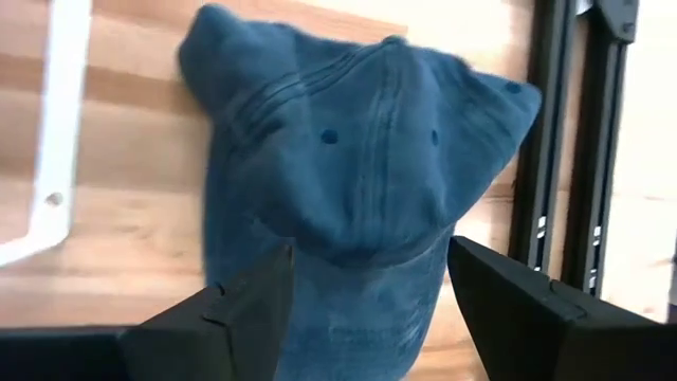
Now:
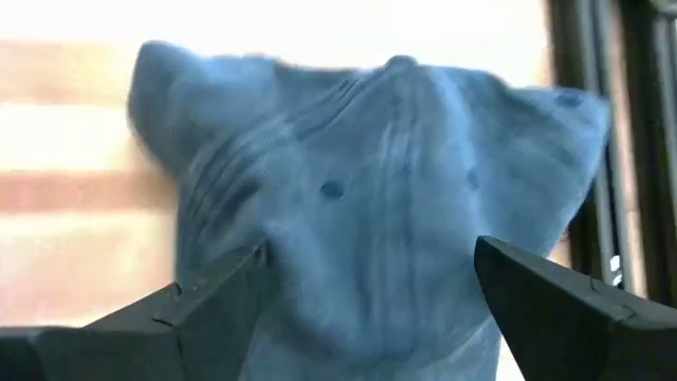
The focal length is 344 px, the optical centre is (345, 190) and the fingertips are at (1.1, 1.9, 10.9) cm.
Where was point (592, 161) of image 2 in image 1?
[523, 133]
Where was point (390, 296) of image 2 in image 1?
[367, 210]
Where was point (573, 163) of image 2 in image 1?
[508, 133]
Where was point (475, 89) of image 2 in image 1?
[445, 70]
